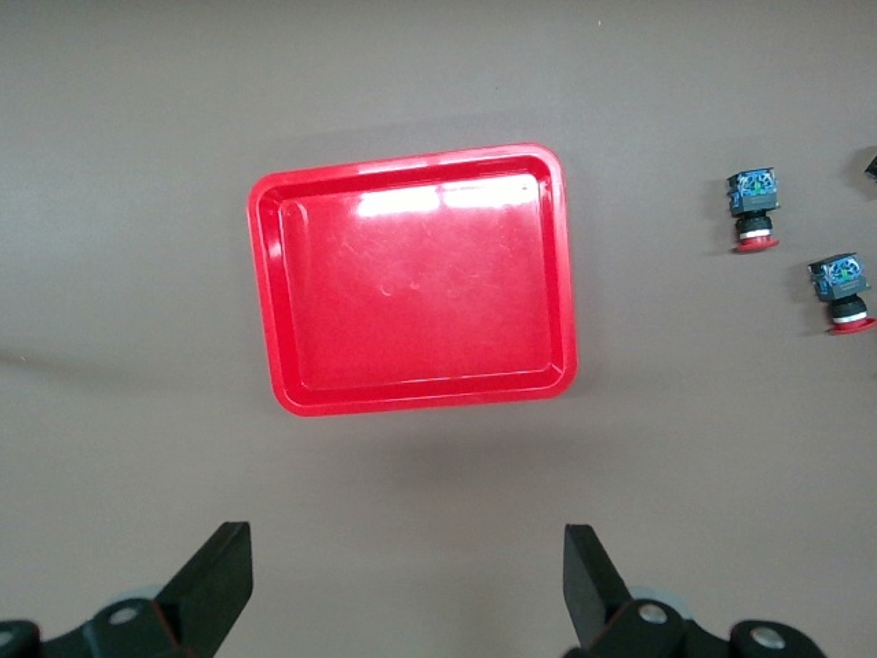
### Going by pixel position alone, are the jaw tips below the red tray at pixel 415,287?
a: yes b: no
a: yes

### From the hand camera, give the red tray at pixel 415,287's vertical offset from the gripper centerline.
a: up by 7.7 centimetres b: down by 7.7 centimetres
a: up by 7.7 centimetres

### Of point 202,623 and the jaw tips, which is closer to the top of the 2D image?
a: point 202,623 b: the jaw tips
b: the jaw tips

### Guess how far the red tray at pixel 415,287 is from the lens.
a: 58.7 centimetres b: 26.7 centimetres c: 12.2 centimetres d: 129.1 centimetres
a: 58.7 centimetres

